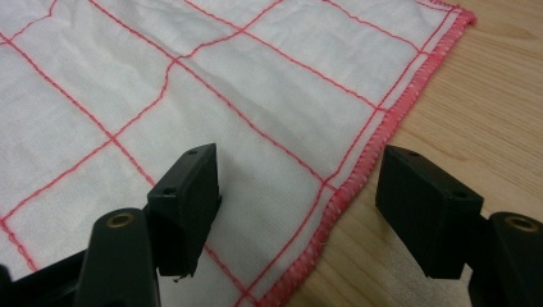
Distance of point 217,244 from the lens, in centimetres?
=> 9.9 cm
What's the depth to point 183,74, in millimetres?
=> 137 mm
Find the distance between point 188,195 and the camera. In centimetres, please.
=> 6.7 cm
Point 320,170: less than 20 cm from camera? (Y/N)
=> Y
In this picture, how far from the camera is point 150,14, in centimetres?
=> 15.9 cm
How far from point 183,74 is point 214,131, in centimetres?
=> 3.7 cm
